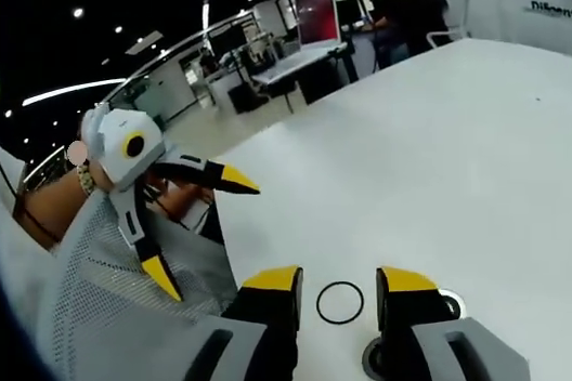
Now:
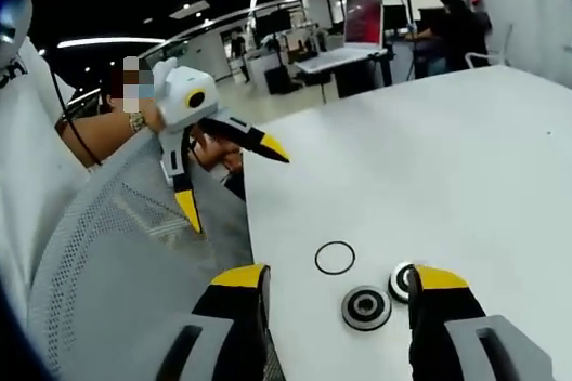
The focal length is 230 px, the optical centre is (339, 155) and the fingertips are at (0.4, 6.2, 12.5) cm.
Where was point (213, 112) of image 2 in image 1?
[161, 154]
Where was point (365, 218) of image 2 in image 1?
[353, 240]
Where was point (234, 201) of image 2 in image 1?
[212, 249]
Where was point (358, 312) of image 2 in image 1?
[380, 366]
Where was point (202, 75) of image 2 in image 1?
[137, 115]
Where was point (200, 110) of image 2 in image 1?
[145, 157]
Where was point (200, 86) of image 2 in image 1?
[136, 128]
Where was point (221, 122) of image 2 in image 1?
[173, 164]
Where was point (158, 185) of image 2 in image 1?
[123, 255]
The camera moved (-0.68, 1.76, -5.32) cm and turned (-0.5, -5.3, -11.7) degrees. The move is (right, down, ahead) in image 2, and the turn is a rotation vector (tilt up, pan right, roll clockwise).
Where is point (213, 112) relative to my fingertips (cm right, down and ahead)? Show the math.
Same point in image 1: (161, 154)
Lens distortion: too large to triangulate
Depth ≈ 26.5 cm
Right of the camera ≈ -16.4 cm
Down from the camera ≈ -5.8 cm
Offset = (right, down, depth) - fingertips = (-16.4, -5.8, 26.5) - (0.4, 6.2, 12.5) = (-16.8, -12.0, 14.0) cm
Would closing now pinch that exact spot? no
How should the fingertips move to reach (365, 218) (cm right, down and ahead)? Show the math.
Same point in image 1: (353, 240)
Lens distortion: too large to triangulate
Depth ≈ 26.8 cm
Right of the camera ≈ 3.2 cm
Down from the camera ≈ 7.5 cm
Offset = (right, down, depth) - fingertips = (3.2, 7.5, 26.8) - (0.4, 6.2, 12.5) = (2.8, 1.3, 14.3) cm
Would closing now pinch that exact spot? no
